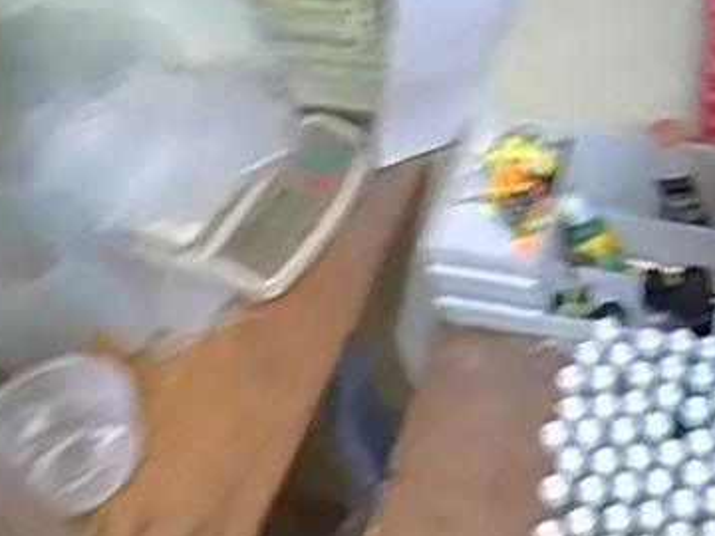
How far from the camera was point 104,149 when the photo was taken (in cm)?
93.0

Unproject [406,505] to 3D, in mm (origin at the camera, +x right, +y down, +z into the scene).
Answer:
(38, 170, 866)

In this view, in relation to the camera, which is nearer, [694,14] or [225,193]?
[694,14]

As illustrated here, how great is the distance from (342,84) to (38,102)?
0.759ft

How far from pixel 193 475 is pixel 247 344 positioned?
0.320 ft

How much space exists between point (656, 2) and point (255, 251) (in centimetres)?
34.4

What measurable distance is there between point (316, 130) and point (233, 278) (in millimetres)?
137

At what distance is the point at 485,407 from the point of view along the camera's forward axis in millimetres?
914

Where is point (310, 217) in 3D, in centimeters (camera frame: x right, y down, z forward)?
(-3.2, -3.9, 90.0)

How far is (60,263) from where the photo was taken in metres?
0.902

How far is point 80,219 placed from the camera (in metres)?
0.911

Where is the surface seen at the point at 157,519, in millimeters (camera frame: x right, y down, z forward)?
(-120, 157, 798)

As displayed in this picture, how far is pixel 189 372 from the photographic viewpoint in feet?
2.811

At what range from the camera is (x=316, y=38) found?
85.3 centimetres

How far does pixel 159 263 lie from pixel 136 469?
0.497 ft

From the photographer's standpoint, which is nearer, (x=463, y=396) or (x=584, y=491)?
(x=584, y=491)

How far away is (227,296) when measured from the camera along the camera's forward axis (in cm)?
87.6

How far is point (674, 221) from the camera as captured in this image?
2.949ft

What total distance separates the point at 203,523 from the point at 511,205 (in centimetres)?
30.9

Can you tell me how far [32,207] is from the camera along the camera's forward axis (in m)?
0.915

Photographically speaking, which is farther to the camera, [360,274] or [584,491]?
[360,274]
